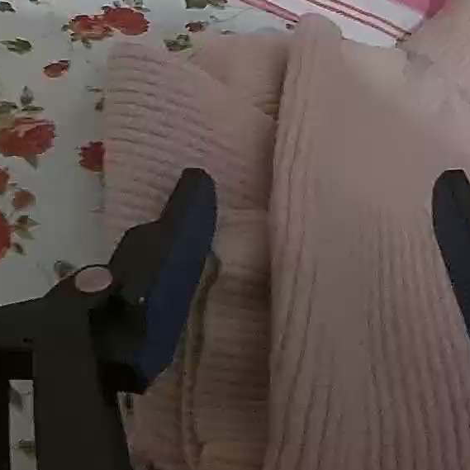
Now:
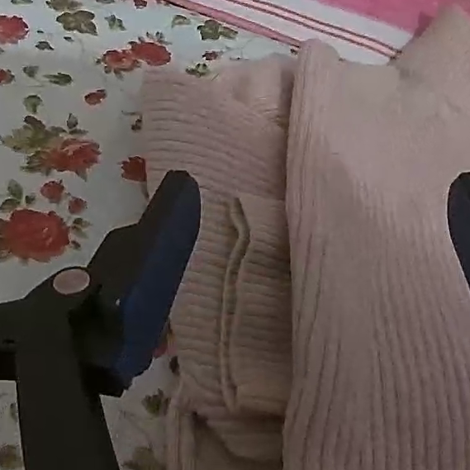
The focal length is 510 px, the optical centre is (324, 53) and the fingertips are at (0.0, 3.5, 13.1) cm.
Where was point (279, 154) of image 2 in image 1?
[264, 144]
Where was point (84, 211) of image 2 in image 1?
[31, 206]
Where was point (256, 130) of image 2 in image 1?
[238, 116]
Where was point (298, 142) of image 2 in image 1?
[290, 130]
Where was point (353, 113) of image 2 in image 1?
[355, 99]
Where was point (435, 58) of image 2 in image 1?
[448, 42]
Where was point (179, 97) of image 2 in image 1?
[153, 75]
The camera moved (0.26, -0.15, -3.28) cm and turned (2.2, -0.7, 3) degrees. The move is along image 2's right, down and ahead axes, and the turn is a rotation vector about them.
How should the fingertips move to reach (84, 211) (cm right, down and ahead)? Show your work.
In image 1: (31, 206)
Lens distortion: too large to triangulate
Estimated depth ≈ 15.6 cm
Right of the camera ≈ -8.3 cm
Down from the camera ≈ 5.4 cm
Offset = (right, down, depth) − fingertips = (-8.3, 5.4, 15.6) − (0.0, 3.5, 13.1) = (-8.3, 1.9, 2.5) cm
Between the fingers? no
